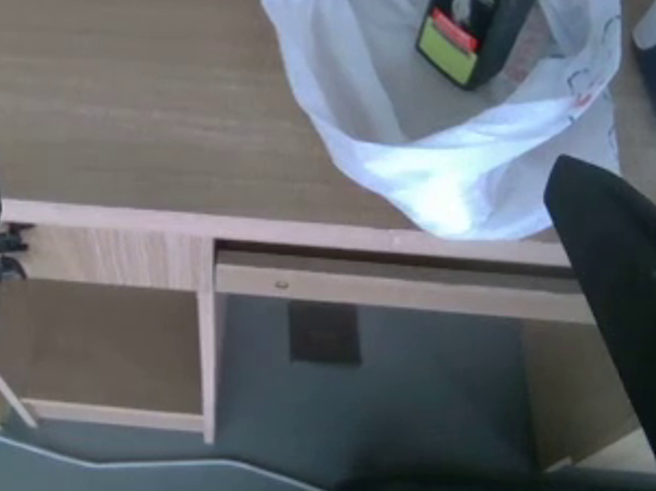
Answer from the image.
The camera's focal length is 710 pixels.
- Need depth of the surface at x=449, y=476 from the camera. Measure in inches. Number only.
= 42.5
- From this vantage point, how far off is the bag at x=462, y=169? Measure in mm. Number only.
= 411
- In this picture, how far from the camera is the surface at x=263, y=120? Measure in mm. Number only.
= 488
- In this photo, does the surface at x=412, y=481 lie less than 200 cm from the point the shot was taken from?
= Yes.
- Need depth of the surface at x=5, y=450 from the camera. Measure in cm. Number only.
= 99.7
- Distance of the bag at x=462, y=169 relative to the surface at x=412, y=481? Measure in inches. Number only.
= 29.9
